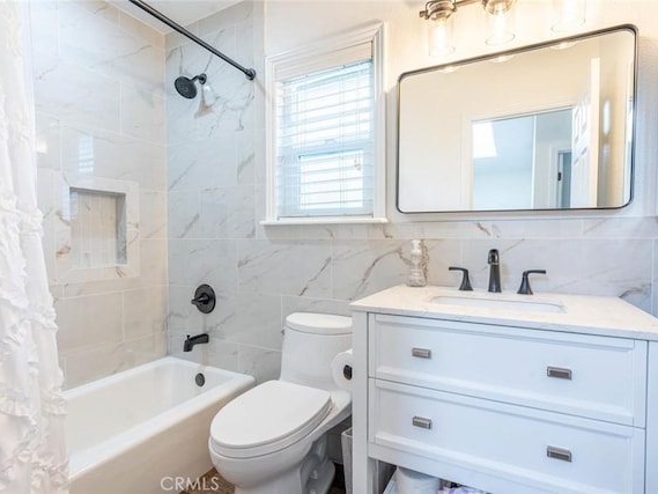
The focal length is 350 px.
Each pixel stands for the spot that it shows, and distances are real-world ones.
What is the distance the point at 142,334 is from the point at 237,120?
55.7 inches

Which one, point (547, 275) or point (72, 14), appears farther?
point (72, 14)

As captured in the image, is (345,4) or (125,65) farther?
(125,65)

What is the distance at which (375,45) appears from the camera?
1.63 metres

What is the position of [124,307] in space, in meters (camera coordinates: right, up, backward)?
(-1.20, -0.35, -2.11)

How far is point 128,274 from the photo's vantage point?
7.01 ft

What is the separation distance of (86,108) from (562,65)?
2.23 metres

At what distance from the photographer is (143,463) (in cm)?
145

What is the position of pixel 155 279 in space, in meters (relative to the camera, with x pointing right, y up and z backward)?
(-1.10, -0.21, -2.28)

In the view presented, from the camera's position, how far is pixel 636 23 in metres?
1.20

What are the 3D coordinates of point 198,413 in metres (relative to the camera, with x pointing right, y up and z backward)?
(-0.61, -0.78, -1.68)

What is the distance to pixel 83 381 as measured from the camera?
6.25 feet

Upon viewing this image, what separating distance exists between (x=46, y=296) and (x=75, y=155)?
134 cm

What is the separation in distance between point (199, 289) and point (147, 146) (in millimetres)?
943

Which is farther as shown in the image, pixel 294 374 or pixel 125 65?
pixel 125 65

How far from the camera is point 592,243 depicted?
1278 millimetres

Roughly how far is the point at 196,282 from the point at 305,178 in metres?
0.98

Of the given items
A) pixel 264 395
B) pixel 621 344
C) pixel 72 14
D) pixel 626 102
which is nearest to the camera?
pixel 621 344

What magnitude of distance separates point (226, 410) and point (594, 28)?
78.6 inches

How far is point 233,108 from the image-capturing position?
2065 mm

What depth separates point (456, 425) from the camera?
1.04m

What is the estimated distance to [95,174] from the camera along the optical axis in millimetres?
1954

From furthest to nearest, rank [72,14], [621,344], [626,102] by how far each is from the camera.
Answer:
[72,14]
[626,102]
[621,344]
